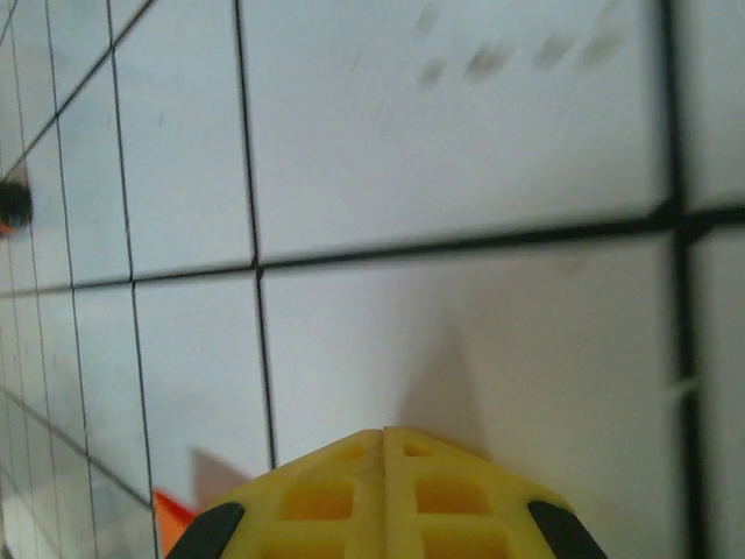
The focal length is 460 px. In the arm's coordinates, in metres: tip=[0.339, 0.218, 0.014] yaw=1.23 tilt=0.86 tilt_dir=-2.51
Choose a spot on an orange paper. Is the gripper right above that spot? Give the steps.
Orange paper: at (172, 515)
Where the gripper would land: (398, 447)
Offset right in the picture: about -0.116 m
Offset up in the picture: about -0.055 m
Picture right, in the arm's axes = (cos(yaw), sin(yaw)) = (cos(1.23), sin(1.23)) = (0.334, 0.942)
Picture up, in the arm's axes = (-sin(yaw), cos(yaw)) = (-0.942, 0.334)
Move = offset right * picture right + offset up * picture up = -0.116 * (0.334, 0.942) + (-0.055) * (-0.942, 0.334) = (0.013, -0.128) m
New position = tip + move = (0.339, 0.218) + (0.013, -0.128) = (0.352, 0.090) m
Length of the move = sqrt(0.013^2 + (-0.128)^2) = 0.129 m
Lined up (within 0.02 m)? 0.129 >= 0.02, so no
